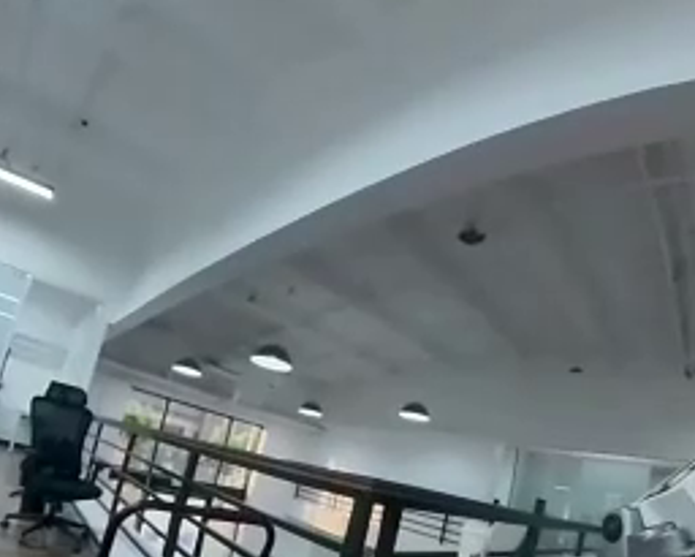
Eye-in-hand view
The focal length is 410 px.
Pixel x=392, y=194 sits one hundred eighty-three centimetres from the camera.
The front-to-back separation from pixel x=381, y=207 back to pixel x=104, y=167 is two hundred fifty-five centimetres.
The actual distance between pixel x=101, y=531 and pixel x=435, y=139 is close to three hundred forty centimetres.
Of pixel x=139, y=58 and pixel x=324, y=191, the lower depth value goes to pixel x=324, y=191.
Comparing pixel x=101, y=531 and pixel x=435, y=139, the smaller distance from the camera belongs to pixel x=435, y=139.
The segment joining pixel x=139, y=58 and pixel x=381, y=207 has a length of two hundred seventy-six centimetres.
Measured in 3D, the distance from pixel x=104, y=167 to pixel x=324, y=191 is three hundred sixty-four centimetres.
